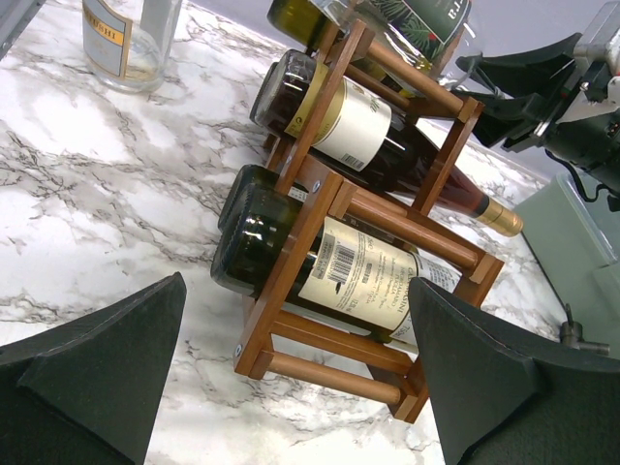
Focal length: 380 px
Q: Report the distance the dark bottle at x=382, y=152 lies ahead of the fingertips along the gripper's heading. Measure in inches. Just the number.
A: 7.9
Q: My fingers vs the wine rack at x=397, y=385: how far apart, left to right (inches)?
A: right by 2.5
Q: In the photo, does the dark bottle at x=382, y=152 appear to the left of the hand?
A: No.
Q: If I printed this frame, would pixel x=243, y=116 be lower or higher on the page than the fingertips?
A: Higher.
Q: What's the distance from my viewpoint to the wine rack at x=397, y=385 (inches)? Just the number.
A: 10.1
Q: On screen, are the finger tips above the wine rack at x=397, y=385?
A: Yes.
